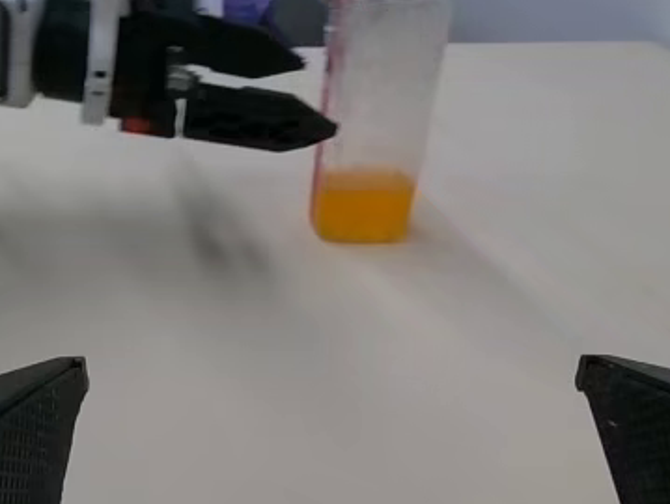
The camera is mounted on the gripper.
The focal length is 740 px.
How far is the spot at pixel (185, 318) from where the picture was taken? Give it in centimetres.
Somewhere near 32.6 cm.
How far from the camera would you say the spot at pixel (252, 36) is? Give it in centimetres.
About 36.3 cm from the camera.
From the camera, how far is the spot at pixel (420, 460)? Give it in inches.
10.6 in.
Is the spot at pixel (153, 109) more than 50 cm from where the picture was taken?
no
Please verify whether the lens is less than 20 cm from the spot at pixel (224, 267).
no
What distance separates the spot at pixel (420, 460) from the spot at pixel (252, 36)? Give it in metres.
It's about 0.216 m.
